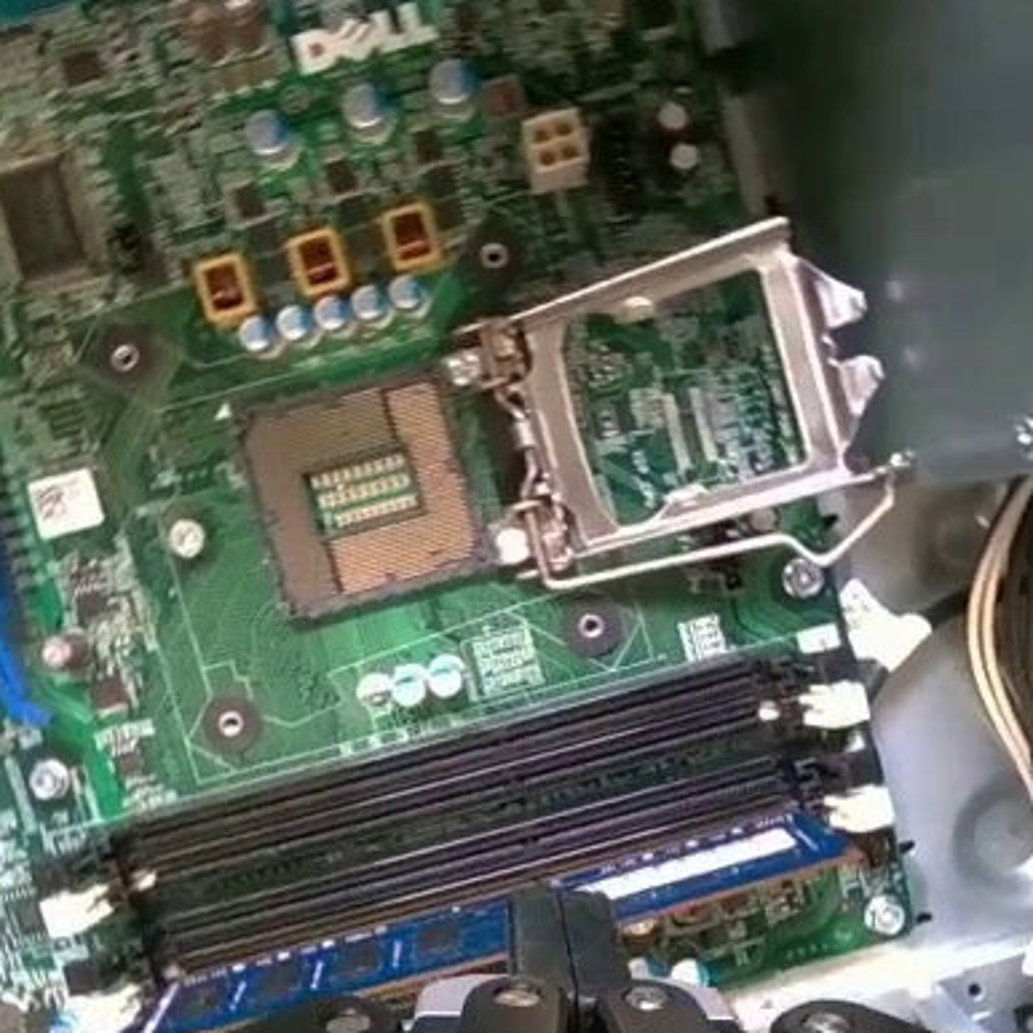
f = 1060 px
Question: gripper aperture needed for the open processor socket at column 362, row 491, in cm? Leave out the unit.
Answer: 3.9

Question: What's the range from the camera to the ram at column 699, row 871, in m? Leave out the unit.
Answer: 0.189

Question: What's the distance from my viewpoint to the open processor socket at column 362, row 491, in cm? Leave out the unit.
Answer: 21.0

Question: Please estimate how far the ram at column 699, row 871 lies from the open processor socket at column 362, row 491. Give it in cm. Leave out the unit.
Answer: 9.7

